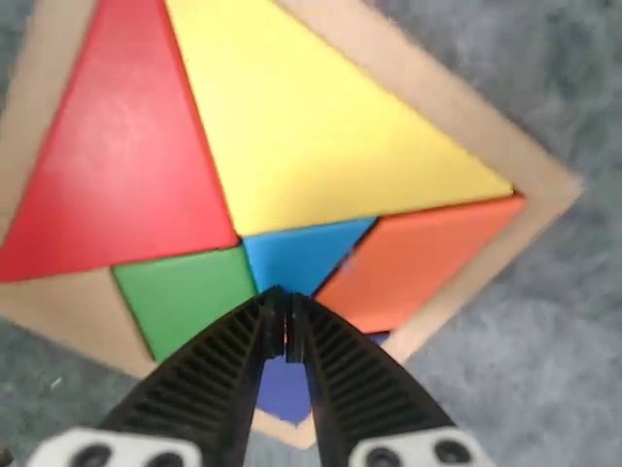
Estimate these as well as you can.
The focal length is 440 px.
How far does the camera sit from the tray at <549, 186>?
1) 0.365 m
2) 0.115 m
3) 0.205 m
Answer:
2
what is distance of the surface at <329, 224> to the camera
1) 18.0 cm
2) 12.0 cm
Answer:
2
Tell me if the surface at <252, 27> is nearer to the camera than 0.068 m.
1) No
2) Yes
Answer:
1
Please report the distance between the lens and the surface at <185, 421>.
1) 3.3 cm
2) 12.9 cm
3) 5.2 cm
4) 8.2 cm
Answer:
4
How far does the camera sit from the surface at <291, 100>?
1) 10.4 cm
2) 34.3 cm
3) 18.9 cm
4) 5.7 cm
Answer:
1
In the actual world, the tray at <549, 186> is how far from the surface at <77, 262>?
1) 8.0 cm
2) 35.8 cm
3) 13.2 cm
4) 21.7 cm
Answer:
3
